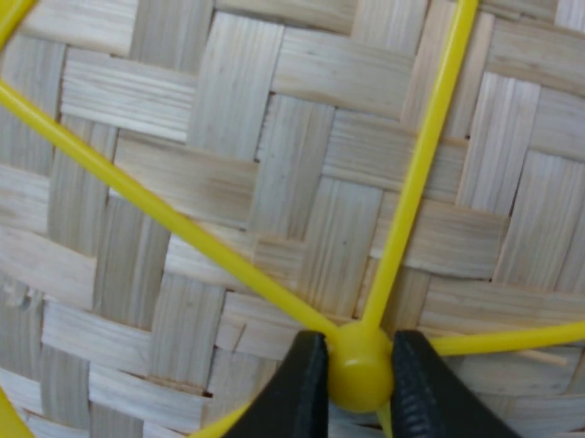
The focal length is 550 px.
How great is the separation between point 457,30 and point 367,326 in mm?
60

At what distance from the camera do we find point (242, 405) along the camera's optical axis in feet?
0.403

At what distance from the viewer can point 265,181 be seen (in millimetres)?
111

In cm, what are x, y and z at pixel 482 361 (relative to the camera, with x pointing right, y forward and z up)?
(4.1, 11.6, -3.1)

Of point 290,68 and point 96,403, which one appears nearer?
point 290,68

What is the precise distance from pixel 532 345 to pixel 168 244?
3.15 inches

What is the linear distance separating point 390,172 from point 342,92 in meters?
0.018

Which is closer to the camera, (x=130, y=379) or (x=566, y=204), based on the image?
(x=566, y=204)

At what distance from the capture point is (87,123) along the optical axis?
0.116 m

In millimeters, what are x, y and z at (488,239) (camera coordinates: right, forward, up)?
(40, 109, -4)

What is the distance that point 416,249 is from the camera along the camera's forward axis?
110 mm

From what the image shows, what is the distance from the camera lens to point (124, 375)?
5.04 inches

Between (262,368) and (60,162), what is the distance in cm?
6.0

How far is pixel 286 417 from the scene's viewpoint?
8.1cm

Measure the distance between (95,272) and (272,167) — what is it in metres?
0.046

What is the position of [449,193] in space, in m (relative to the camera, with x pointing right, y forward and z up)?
(0.031, 0.108, 0.005)

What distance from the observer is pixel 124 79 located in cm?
11.4

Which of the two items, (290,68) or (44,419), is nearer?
(290,68)

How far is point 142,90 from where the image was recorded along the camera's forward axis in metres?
0.113

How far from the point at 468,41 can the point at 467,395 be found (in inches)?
2.53

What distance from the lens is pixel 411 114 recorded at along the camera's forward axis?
10.5 centimetres
